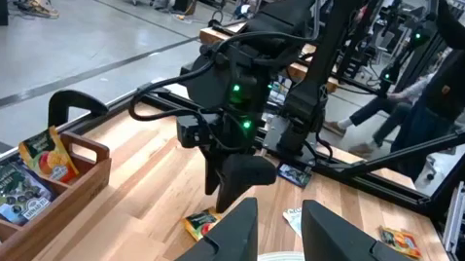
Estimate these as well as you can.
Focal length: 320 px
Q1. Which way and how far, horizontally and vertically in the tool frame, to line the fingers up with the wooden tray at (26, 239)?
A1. 0.244 m left, 0.127 m down

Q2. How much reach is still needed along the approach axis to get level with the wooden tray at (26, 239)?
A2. 0.172 m

